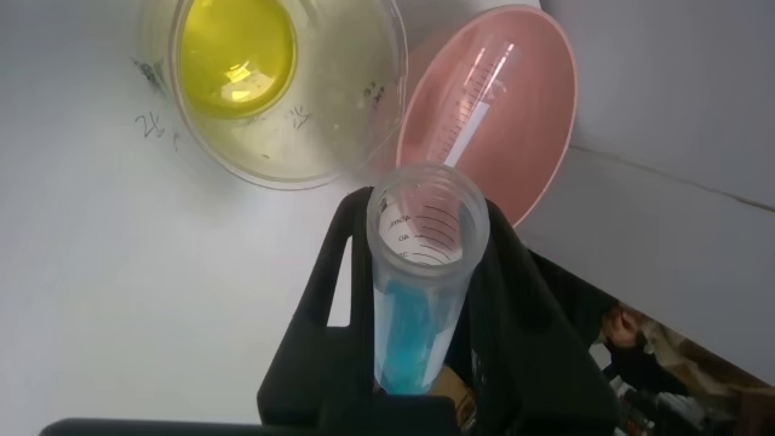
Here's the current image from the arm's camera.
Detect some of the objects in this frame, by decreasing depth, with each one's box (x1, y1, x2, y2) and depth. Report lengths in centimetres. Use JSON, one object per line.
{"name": "pink oval bowl", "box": [390, 6, 578, 225], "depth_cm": 29.8}
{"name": "clear round container", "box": [137, 0, 408, 190], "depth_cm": 24.7}
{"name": "yellow round container", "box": [180, 0, 297, 117], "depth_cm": 20.3}

